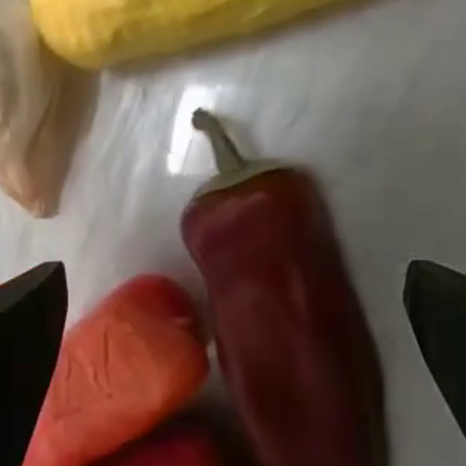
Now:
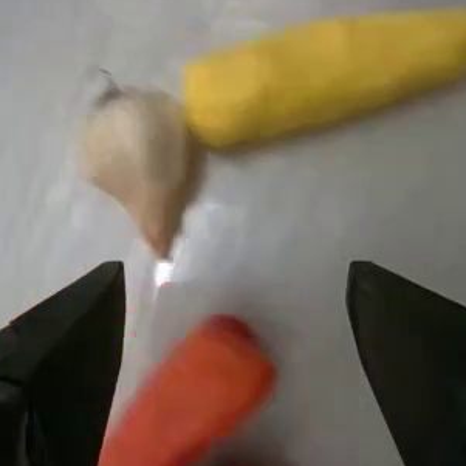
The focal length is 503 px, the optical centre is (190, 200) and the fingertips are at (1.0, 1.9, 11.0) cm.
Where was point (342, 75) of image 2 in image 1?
out of view
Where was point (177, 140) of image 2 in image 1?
[22, 63]
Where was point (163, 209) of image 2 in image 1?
[24, 157]
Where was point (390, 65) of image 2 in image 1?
out of view
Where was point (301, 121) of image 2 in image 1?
[210, 26]
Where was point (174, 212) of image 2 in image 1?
[56, 154]
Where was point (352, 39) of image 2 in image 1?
out of view
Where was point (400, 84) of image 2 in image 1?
out of view
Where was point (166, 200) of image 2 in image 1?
[25, 145]
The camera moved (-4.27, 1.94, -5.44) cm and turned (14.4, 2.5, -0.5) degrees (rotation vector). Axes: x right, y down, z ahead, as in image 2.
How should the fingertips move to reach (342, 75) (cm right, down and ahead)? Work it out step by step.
Same point in image 1: out of view, so can't triangulate
Depth ≈ 17.9 cm
Right of the camera = (x - centre x) * depth / focal length = (342 - 190) * 17.9 / 503 = 5.4 cm
Down from the camera = (y - centre y) * depth / focal length = (75 - 200) * 17.9 / 503 = -4.4 cm
Offset = (right, down, depth) - fingertips = (5.4, -4.4, 17.9) - (1.0, 1.9, 11.0) = (4.4, -6.3, 6.9) cm
Is that point where the fingertips would close? no
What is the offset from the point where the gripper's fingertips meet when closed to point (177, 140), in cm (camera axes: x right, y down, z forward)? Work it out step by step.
Same point in image 1: (22, 63)
Lens distortion: small
Without the rotation = (22, 63) rotated by (-14.4, -2.5, 0.5) degrees = (4, 190)
Disparity in x = 4 - 177 = -173 px
Pixels from centre = 4 - 190 = -186 px
Depth = (focal length * move right - pixels from centre * move ahead) / disparity = (503 * (-4.27) - (-186) * (-5.44)) / (-173) = (-2147.81 - 1011.84) / (-173) = -3159.65 / (-173) = 18.3 cm
Right of the camera = (x - centre x) * depth / focal length = (177 - 190) * 18.3 / 503 = -0.5 cm
Down from the camera = (y - centre y) * depth / focal length = (140 - 200) * 18.3 / 503 = -2.2 cm
Offset = (right, down, depth) - fingertips = (-0.5, -2.2, 18.3) - (1.0, 1.9, 11.0) = (-1.5, -4.1, 7.3) cm
Is that point where the fingertips would close? no
